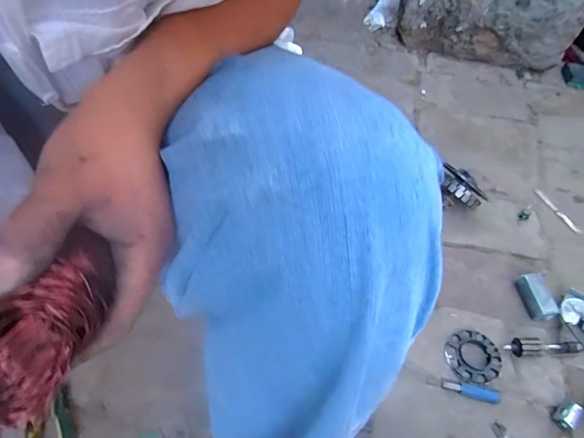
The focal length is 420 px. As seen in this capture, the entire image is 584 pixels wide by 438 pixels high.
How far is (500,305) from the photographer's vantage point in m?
0.647

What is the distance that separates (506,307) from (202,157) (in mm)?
609

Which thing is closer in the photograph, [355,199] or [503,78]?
[355,199]

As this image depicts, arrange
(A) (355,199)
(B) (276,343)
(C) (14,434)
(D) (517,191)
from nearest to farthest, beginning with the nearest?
(A) (355,199) → (B) (276,343) → (C) (14,434) → (D) (517,191)

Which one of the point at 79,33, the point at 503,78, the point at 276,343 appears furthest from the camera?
the point at 503,78

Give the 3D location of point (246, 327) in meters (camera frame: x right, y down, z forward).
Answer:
(-0.021, 0.050, 0.195)

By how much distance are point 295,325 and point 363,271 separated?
1.60 inches

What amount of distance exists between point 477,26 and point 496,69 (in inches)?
4.61

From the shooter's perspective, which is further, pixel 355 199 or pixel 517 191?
pixel 517 191

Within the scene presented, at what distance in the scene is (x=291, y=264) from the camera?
0.535 ft

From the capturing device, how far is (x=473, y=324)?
62.5 cm

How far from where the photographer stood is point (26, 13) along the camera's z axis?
0.645 feet

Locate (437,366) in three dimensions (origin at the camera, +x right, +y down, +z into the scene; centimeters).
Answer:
(20.5, 20.6, 59.1)

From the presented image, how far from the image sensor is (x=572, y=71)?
3.423 ft

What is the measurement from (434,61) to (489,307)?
0.686 metres

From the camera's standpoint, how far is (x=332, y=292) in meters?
0.164

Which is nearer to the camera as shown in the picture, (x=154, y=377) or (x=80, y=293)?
(x=80, y=293)

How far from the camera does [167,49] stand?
249 mm

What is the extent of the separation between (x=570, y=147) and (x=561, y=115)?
117 millimetres

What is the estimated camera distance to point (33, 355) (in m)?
0.159

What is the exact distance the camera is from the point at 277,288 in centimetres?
17.0

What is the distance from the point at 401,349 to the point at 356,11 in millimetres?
1219

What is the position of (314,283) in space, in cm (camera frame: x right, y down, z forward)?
(0.9, 2.5, 16.3)
